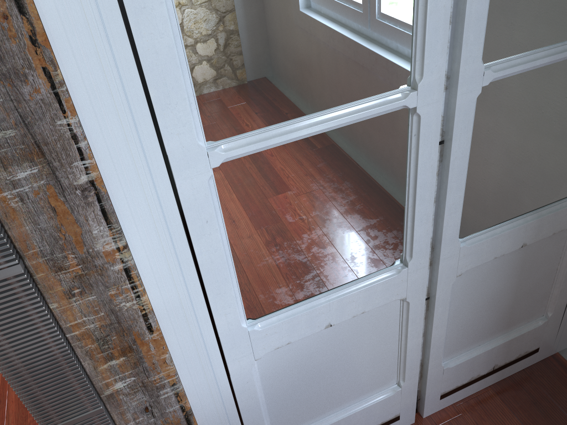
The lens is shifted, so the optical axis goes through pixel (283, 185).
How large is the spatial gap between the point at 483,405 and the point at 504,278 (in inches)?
20.4

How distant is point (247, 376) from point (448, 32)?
848 millimetres

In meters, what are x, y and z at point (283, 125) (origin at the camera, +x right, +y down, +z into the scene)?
(0.00, -0.10, 0.84)

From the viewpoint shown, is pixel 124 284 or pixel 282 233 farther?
pixel 282 233

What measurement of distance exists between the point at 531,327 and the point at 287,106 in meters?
1.23

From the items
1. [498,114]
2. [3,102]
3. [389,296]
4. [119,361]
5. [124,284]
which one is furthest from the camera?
[389,296]

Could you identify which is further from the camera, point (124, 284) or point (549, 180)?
point (549, 180)

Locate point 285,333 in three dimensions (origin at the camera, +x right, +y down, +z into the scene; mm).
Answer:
(4, 336, 1105)

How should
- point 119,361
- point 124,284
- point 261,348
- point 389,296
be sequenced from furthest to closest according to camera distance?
point 389,296 > point 261,348 > point 119,361 > point 124,284

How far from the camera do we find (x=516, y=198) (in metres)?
1.20

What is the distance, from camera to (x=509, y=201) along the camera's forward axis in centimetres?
120

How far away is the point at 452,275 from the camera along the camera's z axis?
124 cm

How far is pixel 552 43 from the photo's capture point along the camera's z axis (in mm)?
985

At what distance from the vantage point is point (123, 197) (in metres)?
0.78

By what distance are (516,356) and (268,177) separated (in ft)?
4.05

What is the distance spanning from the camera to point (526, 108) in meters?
1.05

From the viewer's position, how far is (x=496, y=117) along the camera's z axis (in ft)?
3.38

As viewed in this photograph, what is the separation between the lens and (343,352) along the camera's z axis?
126cm

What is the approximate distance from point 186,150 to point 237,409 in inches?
28.3

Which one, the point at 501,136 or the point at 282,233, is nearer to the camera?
the point at 282,233

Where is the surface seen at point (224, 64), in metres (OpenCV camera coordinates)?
(-0.09, -0.18, 0.75)

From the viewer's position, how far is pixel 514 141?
1.09 meters

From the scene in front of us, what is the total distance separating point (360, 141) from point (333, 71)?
161 millimetres
